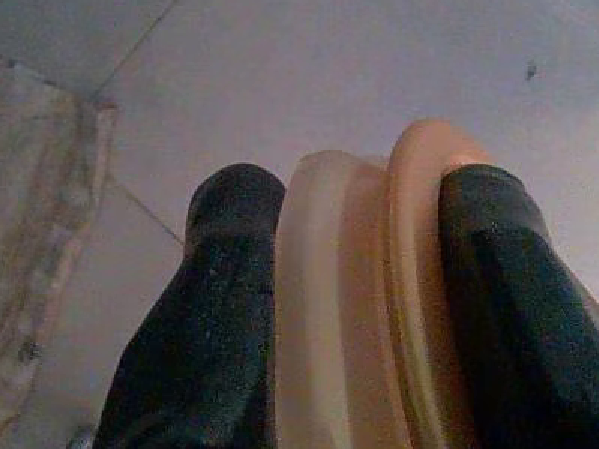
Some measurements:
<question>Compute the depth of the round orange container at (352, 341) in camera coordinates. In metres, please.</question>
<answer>About 0.073 m from the camera.</answer>
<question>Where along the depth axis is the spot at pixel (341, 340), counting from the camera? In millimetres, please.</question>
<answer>73 mm from the camera.</answer>
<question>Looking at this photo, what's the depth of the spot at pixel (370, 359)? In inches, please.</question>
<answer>That's 2.8 in.</answer>
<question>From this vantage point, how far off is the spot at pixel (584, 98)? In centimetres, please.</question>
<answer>Looks like 59.1 cm.</answer>
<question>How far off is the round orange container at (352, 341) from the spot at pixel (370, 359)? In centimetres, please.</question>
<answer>Approximately 0.3 cm.</answer>
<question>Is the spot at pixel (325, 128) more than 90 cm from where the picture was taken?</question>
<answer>no</answer>
